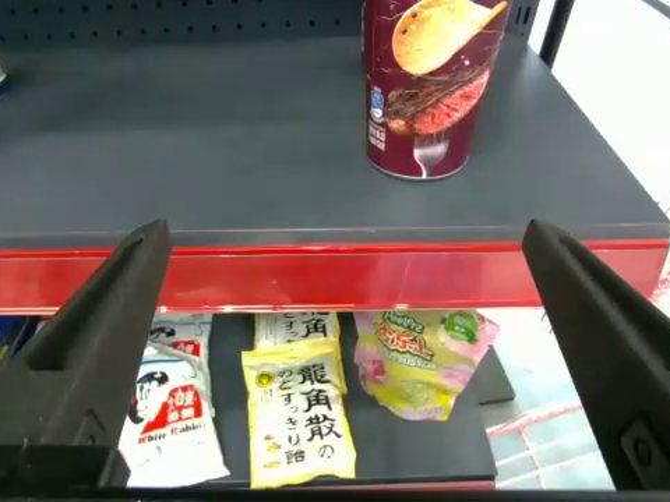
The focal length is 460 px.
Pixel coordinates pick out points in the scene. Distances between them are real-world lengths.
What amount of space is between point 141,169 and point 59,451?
0.281 metres

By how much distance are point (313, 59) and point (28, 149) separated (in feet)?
0.876

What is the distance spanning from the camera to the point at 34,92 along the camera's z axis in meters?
0.380

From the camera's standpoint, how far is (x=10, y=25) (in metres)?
0.439

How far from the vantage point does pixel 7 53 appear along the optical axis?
437 mm

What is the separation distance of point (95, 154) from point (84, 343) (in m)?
0.287

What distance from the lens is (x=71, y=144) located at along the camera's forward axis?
1.078 ft

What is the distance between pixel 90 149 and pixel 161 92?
0.326ft

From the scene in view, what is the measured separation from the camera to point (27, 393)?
0.068m

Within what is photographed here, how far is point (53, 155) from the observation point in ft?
1.040

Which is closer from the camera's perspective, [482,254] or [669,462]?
[669,462]

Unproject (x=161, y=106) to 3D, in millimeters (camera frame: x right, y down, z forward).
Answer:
(-146, -122, 376)

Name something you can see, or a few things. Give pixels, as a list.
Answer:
- maroon can (432,84)

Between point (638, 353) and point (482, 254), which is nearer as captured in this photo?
point (638, 353)

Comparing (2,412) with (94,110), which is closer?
(2,412)

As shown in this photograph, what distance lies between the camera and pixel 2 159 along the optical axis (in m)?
0.310

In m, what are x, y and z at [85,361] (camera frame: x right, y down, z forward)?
(-0.042, 0.019, 0.075)

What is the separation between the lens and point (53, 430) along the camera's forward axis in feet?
0.210
